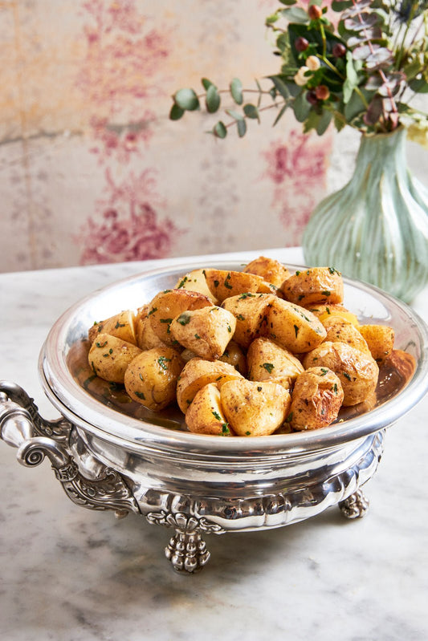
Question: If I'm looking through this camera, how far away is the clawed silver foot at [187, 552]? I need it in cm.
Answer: Looks like 68.6 centimetres.

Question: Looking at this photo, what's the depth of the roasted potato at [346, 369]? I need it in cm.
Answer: Looks like 69.4 centimetres.

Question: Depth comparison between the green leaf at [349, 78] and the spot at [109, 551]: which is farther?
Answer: The green leaf at [349, 78] lies farther out.

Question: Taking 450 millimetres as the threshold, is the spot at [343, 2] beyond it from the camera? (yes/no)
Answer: yes

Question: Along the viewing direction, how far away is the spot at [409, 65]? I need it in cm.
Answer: The spot at [409, 65] sits about 96.6 centimetres away.

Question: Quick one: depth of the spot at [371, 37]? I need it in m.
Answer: That's 0.930 metres.

